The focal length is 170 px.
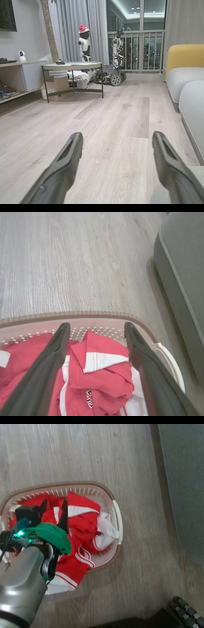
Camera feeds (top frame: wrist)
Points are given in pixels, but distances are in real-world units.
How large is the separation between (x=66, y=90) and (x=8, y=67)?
711mm

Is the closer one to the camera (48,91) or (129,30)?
(48,91)

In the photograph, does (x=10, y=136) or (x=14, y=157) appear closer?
(x=14, y=157)

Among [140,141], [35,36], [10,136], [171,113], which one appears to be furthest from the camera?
[35,36]

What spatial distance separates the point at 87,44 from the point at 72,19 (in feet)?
2.020

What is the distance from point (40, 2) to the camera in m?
2.908

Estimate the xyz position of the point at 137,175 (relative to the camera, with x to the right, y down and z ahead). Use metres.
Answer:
(0.183, 0.378, 0.867)

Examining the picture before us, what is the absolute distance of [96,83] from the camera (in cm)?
344.6

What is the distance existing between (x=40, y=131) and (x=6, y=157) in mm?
360

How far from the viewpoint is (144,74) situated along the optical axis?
12.265 feet

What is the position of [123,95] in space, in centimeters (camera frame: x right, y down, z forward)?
(30.7, -9.1, 247.2)

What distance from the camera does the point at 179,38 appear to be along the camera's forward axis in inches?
124.82

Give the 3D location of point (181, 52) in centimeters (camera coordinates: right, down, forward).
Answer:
(117.2, -72.2, 250.9)

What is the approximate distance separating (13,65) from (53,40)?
1035mm

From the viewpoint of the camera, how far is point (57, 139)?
4.349 feet

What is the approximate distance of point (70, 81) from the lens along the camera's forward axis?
274.8cm

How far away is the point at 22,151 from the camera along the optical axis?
3.890 ft

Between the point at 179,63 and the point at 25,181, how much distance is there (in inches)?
97.02

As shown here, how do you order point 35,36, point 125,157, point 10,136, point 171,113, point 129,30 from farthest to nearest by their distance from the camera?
point 129,30, point 35,36, point 171,113, point 10,136, point 125,157

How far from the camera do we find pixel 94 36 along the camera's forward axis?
3684 mm

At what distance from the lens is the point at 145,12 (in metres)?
3.590

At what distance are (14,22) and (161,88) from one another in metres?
2.245

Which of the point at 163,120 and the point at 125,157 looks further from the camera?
the point at 163,120
